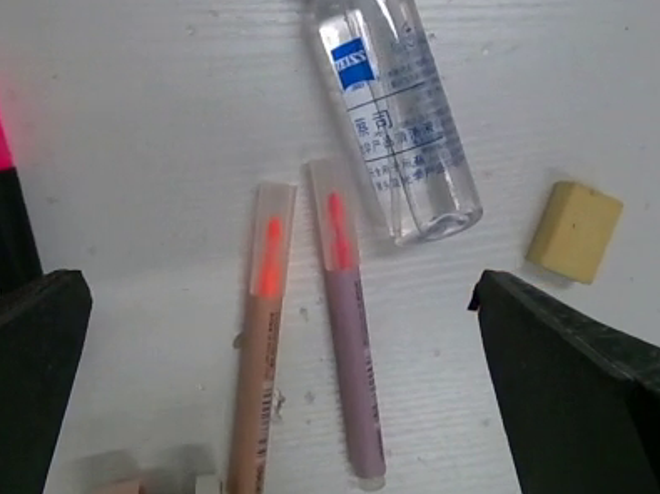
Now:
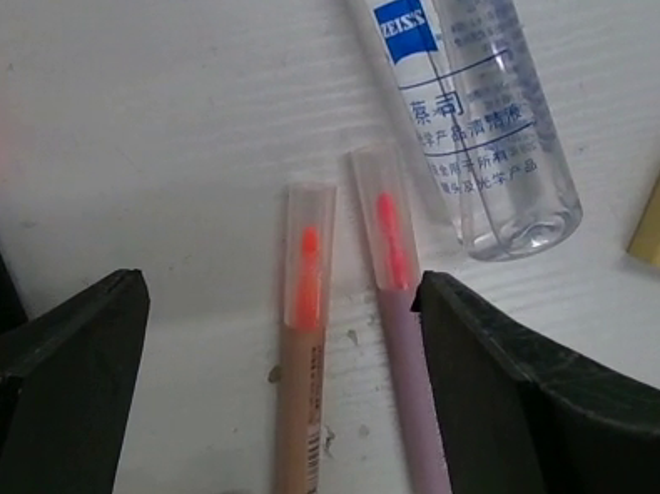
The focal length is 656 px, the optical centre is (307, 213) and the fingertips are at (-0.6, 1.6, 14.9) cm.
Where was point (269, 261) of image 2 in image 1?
[240, 243]
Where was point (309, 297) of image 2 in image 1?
[271, 276]
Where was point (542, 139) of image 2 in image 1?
[453, 156]
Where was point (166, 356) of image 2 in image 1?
[147, 318]
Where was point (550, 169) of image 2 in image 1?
[459, 180]
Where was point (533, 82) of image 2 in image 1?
[447, 116]
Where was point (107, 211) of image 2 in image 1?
[115, 194]
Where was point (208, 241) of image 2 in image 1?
[192, 224]
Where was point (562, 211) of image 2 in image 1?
[468, 212]
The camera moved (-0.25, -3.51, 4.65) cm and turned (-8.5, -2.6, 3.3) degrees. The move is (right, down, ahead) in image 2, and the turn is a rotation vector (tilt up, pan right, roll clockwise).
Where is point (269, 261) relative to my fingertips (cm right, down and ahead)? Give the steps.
Same point in image 1: (240, 243)
Lens distortion: small
Corrected for the turn = (240, 243) rotated by (8.5, 2.6, -3.3) degrees = (269, 148)
Disparity in y = 148 - 261 = -113 px
Pixels from centre = 148 - 213 = -65 px
Depth = (focal length · move down - pixels from centre · move ahead) / disparity = (656 · (-3.51) - (-65) · 4.65) / (-113) = (-2302.56 - (-302.25)) / (-113) = -2000.31 / (-113) = 17.7 cm
Right of the camera = (x - centre x) · depth / focal length = (269 - 307) · 17.7 / 656 = -1.0 cm
Down from the camera = (y - centre y) · depth / focal length = (261 - 213) · 17.7 / 656 = 1.3 cm
Offset = (right, down, depth) - fingertips = (-1.0, 1.3, 17.7) - (-0.6, 1.6, 14.9) = (-0.4, -0.3, 2.8) cm
If I closed now, would that point be between the fingertips? no
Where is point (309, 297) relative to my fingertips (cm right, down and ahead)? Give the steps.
Same point in image 1: (271, 276)
Lens distortion: small
Corrected for the turn = (271, 276) rotated by (8.5, 2.6, -3.3) degrees = (302, 180)
Disparity in y = 180 - 297 = -117 px
Pixels from centre = 180 - 213 = -33 px
Depth = (focal length · move down - pixels from centre · move ahead) / disparity = (656 · (-3.51) - (-33) · 4.65) / (-117) = (-2302.56 - (-153.45)) / (-117) = -2149.11 / (-117) = 18.4 cm
Right of the camera = (x - centre x) · depth / focal length = (309 - 307) · 18.4 / 656 = 0.1 cm
Down from the camera = (y - centre y) · depth / focal length = (297 - 213) · 18.4 / 656 = 2.4 cm
Offset = (right, down, depth) - fingertips = (0.1, 2.4, 18.4) - (-0.6, 1.6, 14.9) = (0.7, 0.8, 3.5) cm
If I closed now, would that point be between the fingertips? no
